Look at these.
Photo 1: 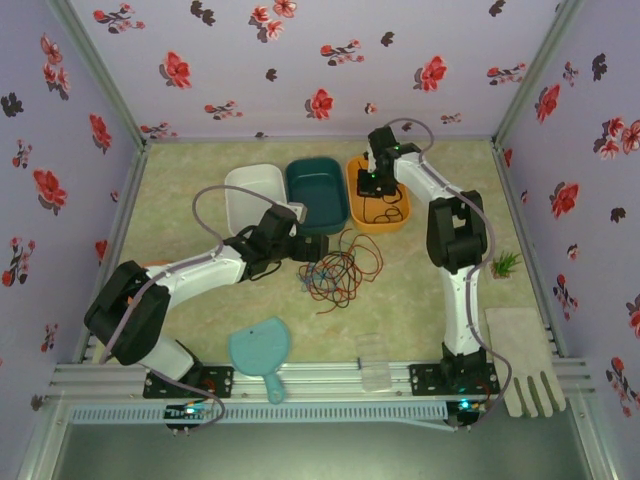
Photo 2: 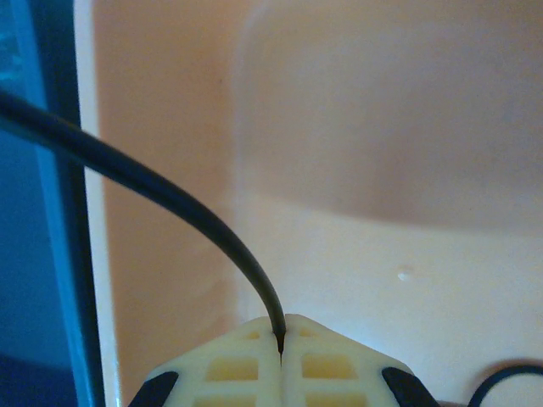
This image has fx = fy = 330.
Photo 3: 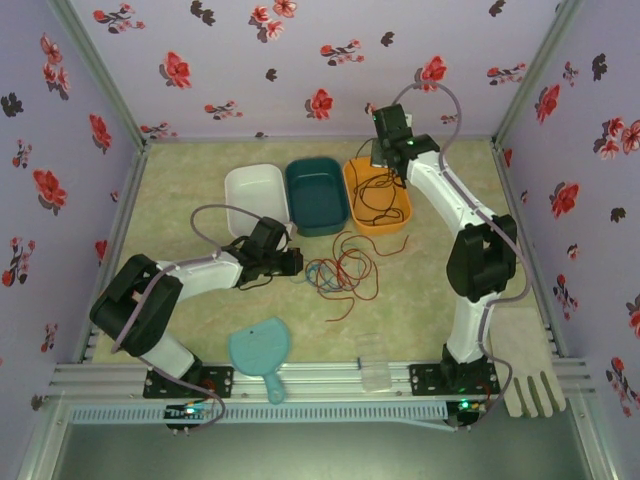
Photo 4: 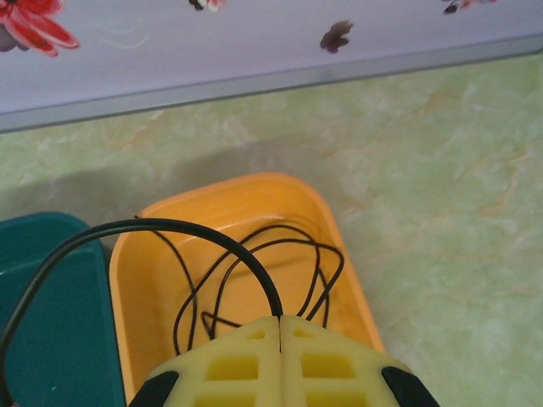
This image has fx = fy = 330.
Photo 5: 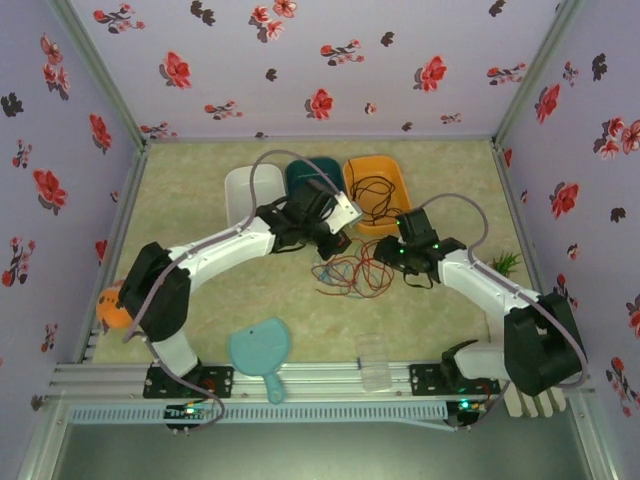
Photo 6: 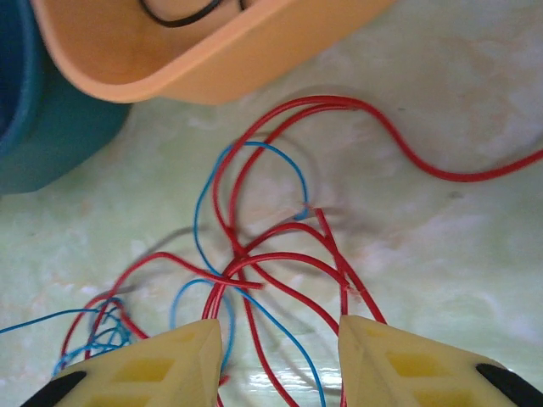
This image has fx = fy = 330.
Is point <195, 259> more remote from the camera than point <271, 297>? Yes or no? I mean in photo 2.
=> Yes
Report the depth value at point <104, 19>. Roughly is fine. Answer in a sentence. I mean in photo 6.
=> Seen from the camera, point <104, 19> lies at a depth of 16 centimetres.
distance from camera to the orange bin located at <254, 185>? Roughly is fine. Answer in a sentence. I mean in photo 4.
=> The orange bin located at <254, 185> appears at a camera distance of 26 centimetres.
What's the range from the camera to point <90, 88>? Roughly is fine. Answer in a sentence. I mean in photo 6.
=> Along the camera's viewing axis, point <90, 88> is 12 centimetres out.
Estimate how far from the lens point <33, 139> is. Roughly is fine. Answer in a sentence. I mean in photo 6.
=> Point <33, 139> appears at a camera distance of 15 centimetres.
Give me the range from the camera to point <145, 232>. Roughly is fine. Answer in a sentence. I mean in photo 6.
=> The range from the camera to point <145, 232> is 20 centimetres.
